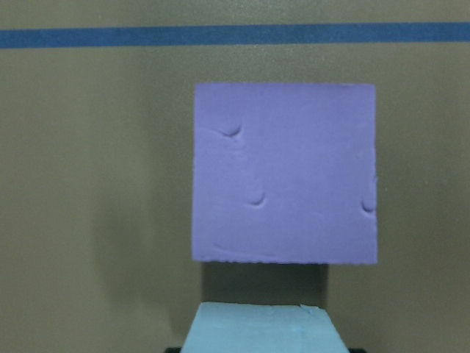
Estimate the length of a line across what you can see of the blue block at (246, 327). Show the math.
Actual size ≈ 6.0 cm
Endpoints: (191, 327), (333, 327)
Size in the image = 333 - 191 = 142 px
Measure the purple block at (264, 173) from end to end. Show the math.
Actual size ≈ 6.0 cm
Endpoints: (194, 173), (375, 173)
Size in the image = 375 - 194 = 181 px
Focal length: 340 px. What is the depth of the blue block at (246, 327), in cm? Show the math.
Distance = focal length × actual size / size in the image = 340 × 6.0 / 142 = 14.4 cm
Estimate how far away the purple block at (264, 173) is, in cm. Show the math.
Distance = focal length × actual size / size in the image = 340 × 6.0 / 181 = 11.3 cm
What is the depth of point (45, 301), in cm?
17.5
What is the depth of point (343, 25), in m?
0.17
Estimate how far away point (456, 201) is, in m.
0.17
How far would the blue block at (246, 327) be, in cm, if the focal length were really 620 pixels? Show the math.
Distance = focal length × actual size / size in the image = 620 × 6.0 / 142 = 26.2 cm
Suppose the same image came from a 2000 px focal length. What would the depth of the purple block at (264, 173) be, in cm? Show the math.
Distance = focal length × actual size / size in the image = 2000 × 6.0 / 181 = 66.3 cm
